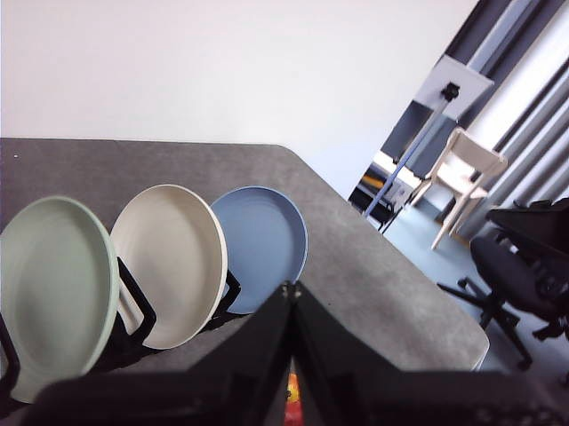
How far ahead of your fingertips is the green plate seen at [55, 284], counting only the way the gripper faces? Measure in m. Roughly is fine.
0.25
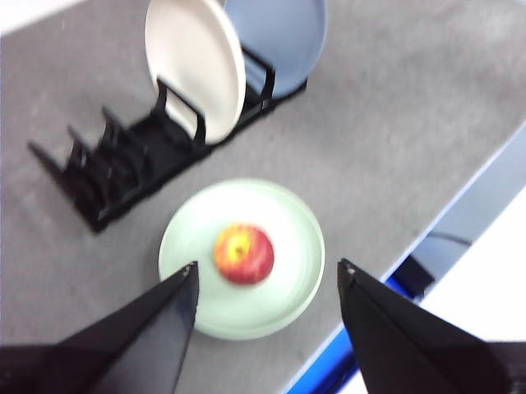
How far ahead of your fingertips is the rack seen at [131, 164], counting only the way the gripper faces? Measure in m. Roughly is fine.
0.39
